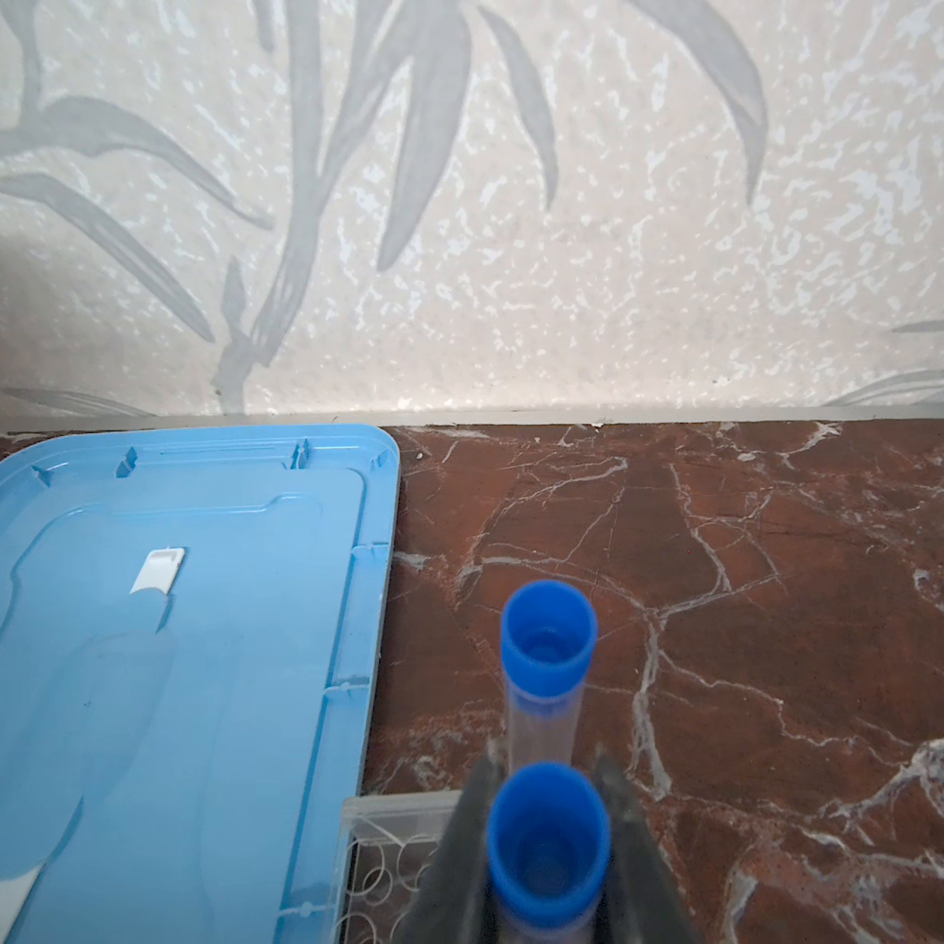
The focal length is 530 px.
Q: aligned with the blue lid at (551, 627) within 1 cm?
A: No.
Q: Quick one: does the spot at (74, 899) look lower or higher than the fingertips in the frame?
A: Lower.
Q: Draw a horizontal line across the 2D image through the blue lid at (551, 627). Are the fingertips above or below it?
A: Below.
